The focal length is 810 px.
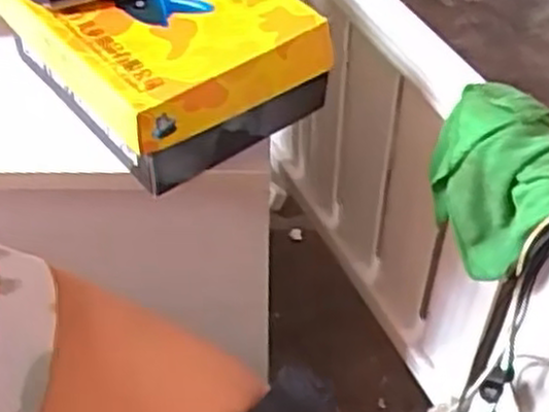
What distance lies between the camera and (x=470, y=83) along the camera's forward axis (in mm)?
777

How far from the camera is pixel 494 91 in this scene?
73.6 centimetres

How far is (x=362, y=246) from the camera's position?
111.5 cm

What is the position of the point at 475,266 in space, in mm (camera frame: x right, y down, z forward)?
(193, 58, 793)

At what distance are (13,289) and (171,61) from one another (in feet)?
1.368

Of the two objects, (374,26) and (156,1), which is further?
(374,26)

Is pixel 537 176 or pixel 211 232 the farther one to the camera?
pixel 211 232

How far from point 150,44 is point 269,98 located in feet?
0.370

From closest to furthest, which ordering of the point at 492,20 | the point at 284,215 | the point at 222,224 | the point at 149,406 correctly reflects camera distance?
1. the point at 149,406
2. the point at 222,224
3. the point at 284,215
4. the point at 492,20

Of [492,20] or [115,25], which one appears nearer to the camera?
[115,25]

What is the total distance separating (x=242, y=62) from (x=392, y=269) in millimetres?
483

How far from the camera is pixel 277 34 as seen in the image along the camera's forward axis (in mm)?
702

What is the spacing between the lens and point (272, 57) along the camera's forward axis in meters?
0.696

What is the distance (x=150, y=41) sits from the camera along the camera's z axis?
2.300ft

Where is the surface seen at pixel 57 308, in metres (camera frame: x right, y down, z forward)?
(-0.078, 0.037, 0.292)

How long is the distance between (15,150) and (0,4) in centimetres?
19.5

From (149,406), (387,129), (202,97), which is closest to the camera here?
(149,406)

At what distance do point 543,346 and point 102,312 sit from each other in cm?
60.7

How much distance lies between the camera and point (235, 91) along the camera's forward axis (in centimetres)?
68.6

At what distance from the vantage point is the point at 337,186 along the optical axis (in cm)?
114.4

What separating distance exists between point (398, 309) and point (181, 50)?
543 mm

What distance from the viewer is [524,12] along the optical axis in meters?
1.823

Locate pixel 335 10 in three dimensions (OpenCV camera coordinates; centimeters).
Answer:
(6.7, -21.6, 89.7)
